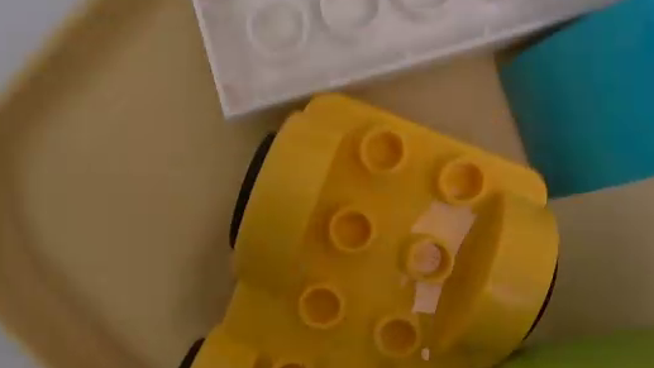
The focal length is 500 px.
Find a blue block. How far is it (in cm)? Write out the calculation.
Position in the image: (601, 95)
Opposite edges: (593, 13), (647, 178)
Size in pixels = √((647 − 593)² + (178 − 13)²) = 174 px
True size ≈ 3.2 cm
Depth = focal length × true size ÷ size in pixels = 500 × 3.2 ÷ 174 = 9.2 cm
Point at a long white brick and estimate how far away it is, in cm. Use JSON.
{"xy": [428, 6], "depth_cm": 10.5}
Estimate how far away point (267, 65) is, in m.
0.11
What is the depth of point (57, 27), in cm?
10.8
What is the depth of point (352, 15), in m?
0.11
